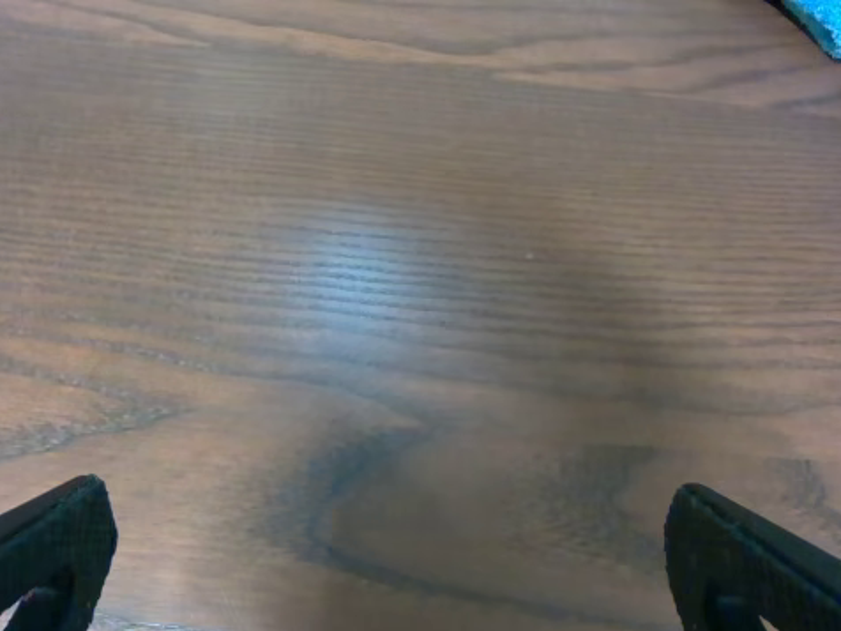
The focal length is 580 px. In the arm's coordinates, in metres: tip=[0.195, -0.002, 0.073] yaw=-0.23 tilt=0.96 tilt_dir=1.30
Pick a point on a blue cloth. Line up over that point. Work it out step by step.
Blue cloth: at (838, 29)
Spot straight below the gripper: (365, 580)
Gap right in the picture ≈ 0.241 m
Gap up in the picture ≈ 0.266 m
Picture right, in the arm's axes = (cos(yaw), sin(yaw)) = (cos(-0.23), sin(-0.23)) = (0.974, -0.228)
Picture up, in the arm's axes = (-sin(yaw), cos(yaw)) = (0.228, 0.974)
Move = gap right * picture right + gap up * picture up = 0.241 * (0.974, -0.228) + 0.266 * (0.228, 0.974) = (0.295, 0.204) m
New position = tip + move = (0.195, -0.002) + (0.295, 0.204) = (0.490, 0.202) m
Distance to move = sqrt(0.295^2 + 0.204^2) = 0.359 m
Lined up to begin with (within 0.02 m)? 0.359 >= 0.02, so no
